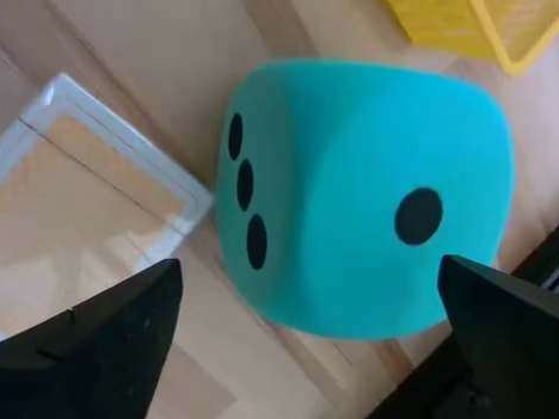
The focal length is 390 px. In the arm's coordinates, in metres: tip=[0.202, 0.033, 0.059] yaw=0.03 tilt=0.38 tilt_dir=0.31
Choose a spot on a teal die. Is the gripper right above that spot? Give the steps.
Teal die: pixel (363, 196)
Spot straight below the gripper: (322, 278)
Offset right in the picture ~ 0.010 m
Offset up in the picture ~ 0.024 m
Picture right, in the arm's axes = (cos(yaw), sin(yaw)) = (cos(0.03), sin(0.03)) = (1.000, 0.030)
Picture up, in the arm's axes = (-sin(yaw), cos(yaw)) = (-0.030, 1.000)
Move = offset right * picture right + offset up * picture up = 0.010 * (1.000, 0.030) + 0.024 * (-0.030, 1.000) = (0.009, 0.024) m
Target = tip + move = (0.202, 0.033) + (0.009, 0.024) = (0.211, 0.057) m
Length of the move = sqrt(0.009**2 + 0.024**2) = 0.026 m
Lined up (within 0.02 m)? 0.026 >= 0.02, so no
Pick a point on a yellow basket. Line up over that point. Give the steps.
Yellow basket: pixel (490, 24)
Spot straight below the gripper: (322, 278)
Offset right in the picture ~ 0.071 m
Offset up in the picture ~ 0.074 m
Picture right, in the arm's axes = (cos(yaw), sin(yaw)) = (cos(0.03), sin(0.03)) = (1.000, 0.030)
Picture up, in the arm's axes = (-sin(yaw), cos(yaw)) = (-0.030, 1.000)
Move = offset right * picture right + offset up * picture up = 0.071 * (1.000, 0.030) + 0.074 * (-0.030, 1.000) = (0.069, 0.076) m
Target = tip + move = (0.202, 0.033) + (0.069, 0.076) = (0.271, 0.109) m
Length of the move = sqrt(0.069**2 + 0.076**2) = 0.103 m
Already lined up (within 0.02 m)? 0.103 >= 0.02, so no
